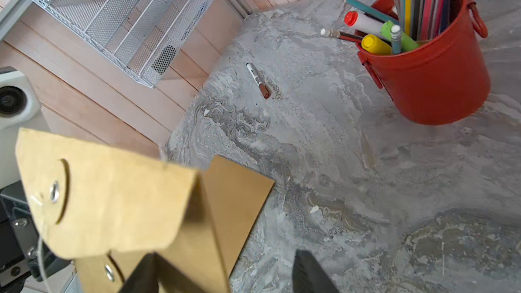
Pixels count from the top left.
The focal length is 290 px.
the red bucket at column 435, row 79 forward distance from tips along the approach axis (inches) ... 7.8
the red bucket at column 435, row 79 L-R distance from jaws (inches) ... 7.8 to the right
